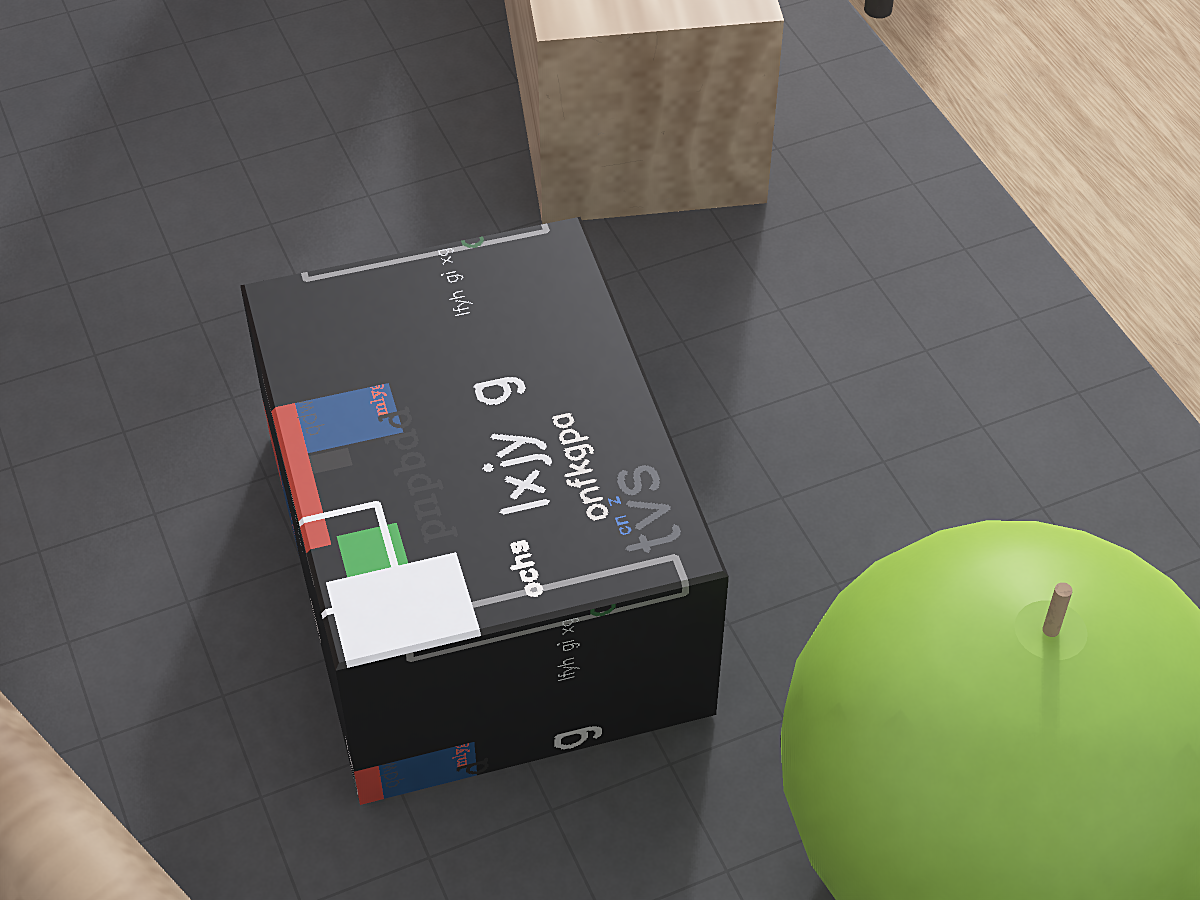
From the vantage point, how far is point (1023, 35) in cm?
194.2

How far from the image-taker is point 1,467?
39.5cm

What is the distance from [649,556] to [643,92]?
128 mm

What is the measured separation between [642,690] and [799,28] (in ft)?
0.675

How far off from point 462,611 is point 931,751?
0.080m

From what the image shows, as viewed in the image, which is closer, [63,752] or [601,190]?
[63,752]

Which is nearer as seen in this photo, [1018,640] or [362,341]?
[1018,640]

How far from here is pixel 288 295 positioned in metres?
0.364

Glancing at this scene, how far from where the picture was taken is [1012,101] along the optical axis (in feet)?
6.164

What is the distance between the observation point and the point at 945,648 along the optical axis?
0.289 metres

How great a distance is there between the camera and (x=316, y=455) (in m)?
0.340

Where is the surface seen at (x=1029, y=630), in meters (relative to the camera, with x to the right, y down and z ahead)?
(0.063, 0.026, 0.289)

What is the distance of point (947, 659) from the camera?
0.946 feet

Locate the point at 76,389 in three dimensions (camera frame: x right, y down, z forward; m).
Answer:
(-0.108, -0.013, 0.409)

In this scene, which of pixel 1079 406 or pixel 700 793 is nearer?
pixel 700 793

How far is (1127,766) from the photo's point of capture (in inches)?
11.05

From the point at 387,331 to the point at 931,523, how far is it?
0.371 ft
